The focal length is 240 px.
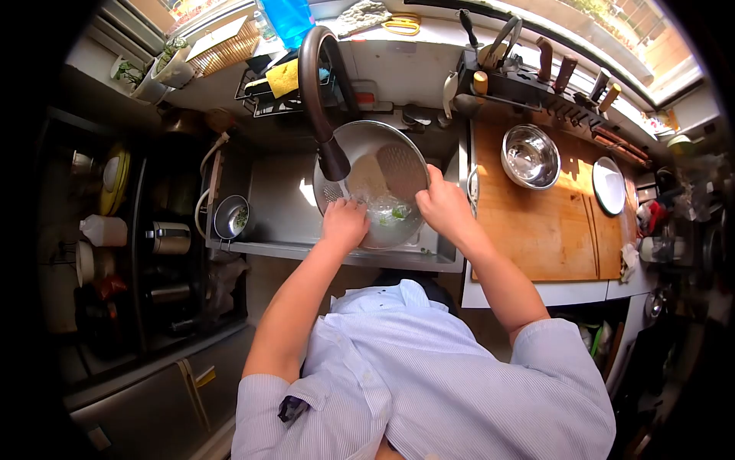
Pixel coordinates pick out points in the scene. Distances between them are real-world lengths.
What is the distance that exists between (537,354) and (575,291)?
0.532 m

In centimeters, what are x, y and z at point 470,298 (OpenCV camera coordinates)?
(22.8, 16.4, 55.9)

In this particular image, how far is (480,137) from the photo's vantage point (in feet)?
1.798

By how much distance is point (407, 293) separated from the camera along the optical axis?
0.434m

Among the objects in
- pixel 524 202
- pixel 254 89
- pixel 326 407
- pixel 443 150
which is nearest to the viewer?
pixel 326 407

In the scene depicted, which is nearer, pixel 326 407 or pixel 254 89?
pixel 326 407

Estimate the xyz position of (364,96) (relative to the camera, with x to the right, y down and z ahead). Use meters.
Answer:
(-0.044, -0.359, 0.539)

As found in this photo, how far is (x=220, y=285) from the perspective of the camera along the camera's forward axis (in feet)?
3.747

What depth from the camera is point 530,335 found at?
0.264 metres

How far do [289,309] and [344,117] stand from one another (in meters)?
0.494

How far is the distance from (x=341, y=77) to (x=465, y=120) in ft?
1.159

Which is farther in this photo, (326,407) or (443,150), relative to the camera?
(443,150)

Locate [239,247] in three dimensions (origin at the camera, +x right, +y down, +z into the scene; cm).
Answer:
(-42.8, 3.7, 61.8)

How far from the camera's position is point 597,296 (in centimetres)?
52.6

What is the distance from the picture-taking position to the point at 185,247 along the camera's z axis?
878 millimetres

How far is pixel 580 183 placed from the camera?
530mm

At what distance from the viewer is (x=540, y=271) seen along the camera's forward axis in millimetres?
544

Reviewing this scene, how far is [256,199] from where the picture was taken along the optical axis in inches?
32.52

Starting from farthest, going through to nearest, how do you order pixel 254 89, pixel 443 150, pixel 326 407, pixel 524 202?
pixel 443 150 → pixel 524 202 → pixel 254 89 → pixel 326 407

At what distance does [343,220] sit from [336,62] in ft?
1.036

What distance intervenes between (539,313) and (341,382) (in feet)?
1.022

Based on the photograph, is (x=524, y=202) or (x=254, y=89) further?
(x=524, y=202)

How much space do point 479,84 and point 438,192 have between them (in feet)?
0.789
